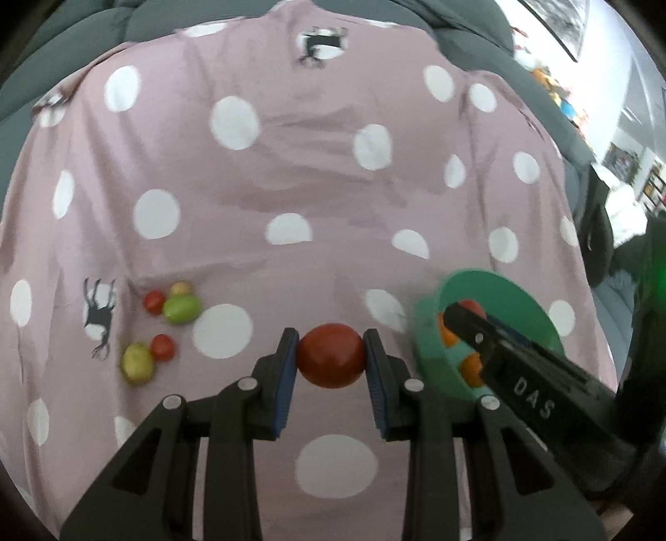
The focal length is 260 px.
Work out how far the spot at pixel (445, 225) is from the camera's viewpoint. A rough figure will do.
0.44 m, roughly.
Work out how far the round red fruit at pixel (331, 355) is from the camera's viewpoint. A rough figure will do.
0.10 m, roughly.
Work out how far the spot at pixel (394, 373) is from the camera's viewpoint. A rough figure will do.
0.09 m, roughly.
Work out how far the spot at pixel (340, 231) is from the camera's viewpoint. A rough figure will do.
0.39 m, roughly.
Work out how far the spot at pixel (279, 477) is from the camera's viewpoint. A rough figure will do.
0.16 m, roughly.
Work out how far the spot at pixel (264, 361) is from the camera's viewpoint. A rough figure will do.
0.09 m, roughly.
